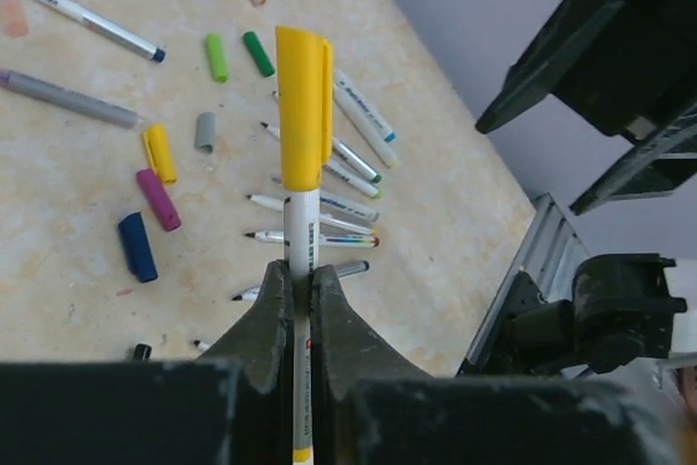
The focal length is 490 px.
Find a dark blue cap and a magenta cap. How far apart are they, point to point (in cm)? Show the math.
Dark blue cap: pixel (131, 226), depth ≈ 28.8 cm
Magenta cap: pixel (163, 206), depth ≈ 30.7 cm
Gap in the image plane ≈ 1.8 cm
Depth gap = 30.7 - 28.8 = 1.9 cm
Straight-line distance = sqrt(gap in the image plane^2 + depth gap^2) = sqrt(1.8^2 + 1.9^2) = 2.6 cm
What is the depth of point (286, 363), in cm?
7.7
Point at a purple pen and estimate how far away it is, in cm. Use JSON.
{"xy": [20, 83], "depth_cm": 28.1}
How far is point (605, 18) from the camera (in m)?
0.203
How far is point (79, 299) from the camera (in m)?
0.263
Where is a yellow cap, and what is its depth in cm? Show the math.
Position in the image: (304, 51)
Edge pixels: (303, 30), (310, 190)
Span in pixels = sqrt((310 - 303)^2 + (190 - 30)^2) = 160 px
True span ≈ 4.1 cm
Depth = focal length * true span / span in pixels = 490 * 4.1 / 160 = 12.6 cm
